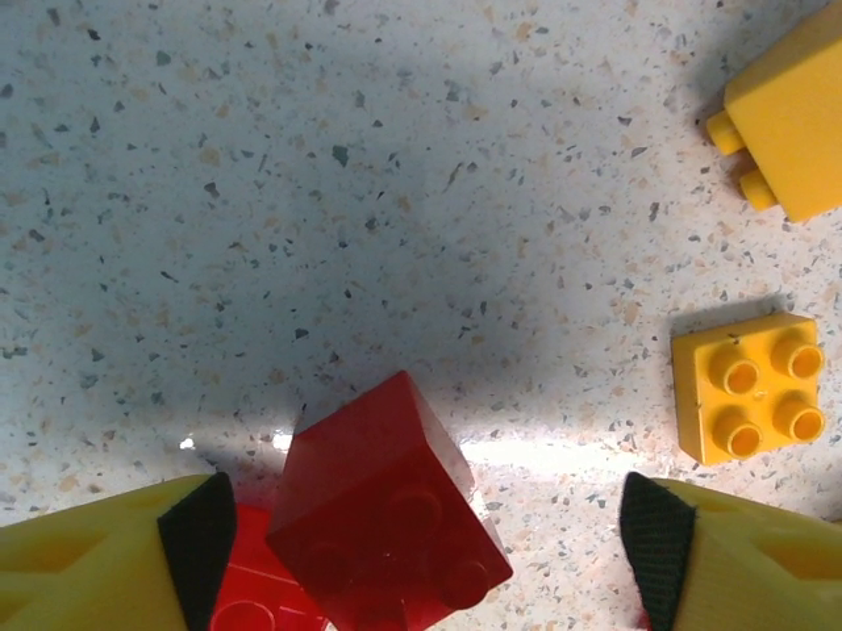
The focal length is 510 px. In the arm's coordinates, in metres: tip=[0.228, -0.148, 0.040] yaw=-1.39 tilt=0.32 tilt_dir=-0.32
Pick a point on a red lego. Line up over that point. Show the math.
Red lego: pixel (375, 529)
Going straight down, the gripper lands at: (427, 502)
Gap right in the picture ≈ -0.010 m
Gap up in the picture ≈ 0.001 m
Picture right, in the arm's axes = (cos(yaw), sin(yaw)) = (cos(-1.39), sin(-1.39)) = (0.180, -0.984)
Picture up, in the arm's axes = (-sin(yaw), cos(yaw)) = (0.984, 0.180)
Move = gap right · picture right + gap up · picture up = -0.010 · (0.180, -0.984) + 0.001 · (0.984, 0.180) = (-0.001, 0.010) m
Goal = tip + move = (0.228, -0.148) + (-0.001, 0.010) = (0.227, -0.138) m
Length of the move = √((-0.001)² + 0.010²) = 0.010 m
Lined up before the move (within 0.02 m)? 0.010 < 0.02, so yes
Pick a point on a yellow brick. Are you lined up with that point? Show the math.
Yellow brick: pixel (746, 375)
Going straight down, the gripper lands at: (427, 502)
Gap right in the picture ≈ 0.078 m
Gap up in the picture ≈ 0.015 m
Picture right, in the arm's axes = (cos(yaw), sin(yaw)) = (cos(-1.39), sin(-1.39)) = (0.180, -0.984)
Picture up, in the arm's axes = (-sin(yaw), cos(yaw)) = (0.984, 0.180)
Move = gap right · picture right + gap up · picture up = 0.078 · (0.180, -0.984) + 0.015 · (0.984, 0.180) = (0.029, -0.074) m
Goal = tip + move = (0.228, -0.148) + (0.029, -0.074) = (0.257, -0.222) m
Length of the move = √(0.029² + (-0.074)²) = 0.079 m
Lined up (within 0.02 m)? 0.079 ≥ 0.02, so no
